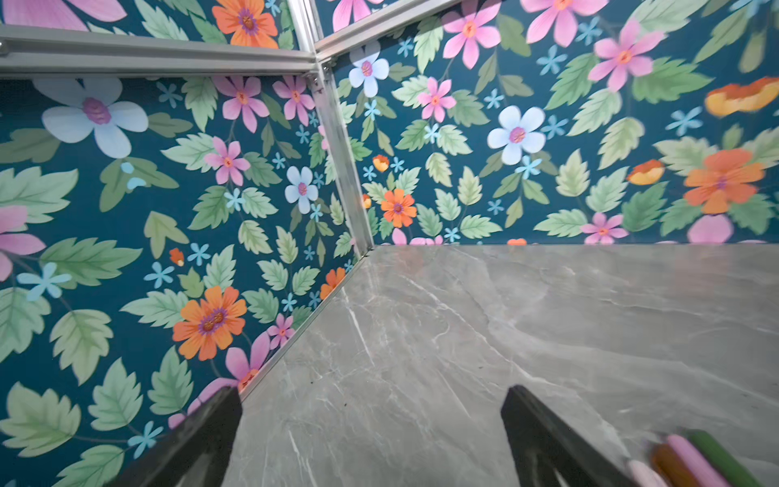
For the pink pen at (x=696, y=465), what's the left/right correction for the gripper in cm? 22.3 cm to the right, approximately.
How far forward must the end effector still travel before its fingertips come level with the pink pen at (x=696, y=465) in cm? Still 4.0 cm.
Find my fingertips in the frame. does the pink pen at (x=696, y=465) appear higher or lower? In the frame, the pink pen at (x=696, y=465) appears lower than the fingertips.
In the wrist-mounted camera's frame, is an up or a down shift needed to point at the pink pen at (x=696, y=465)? The gripper should go down.
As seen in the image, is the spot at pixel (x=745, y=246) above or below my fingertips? The spot at pixel (x=745, y=246) appears above the fingertips in the image.
